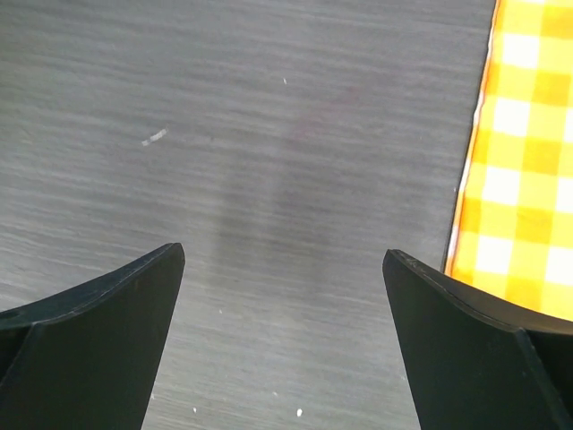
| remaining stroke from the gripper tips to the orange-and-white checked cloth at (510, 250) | 58mm |
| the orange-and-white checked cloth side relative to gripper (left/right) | right |
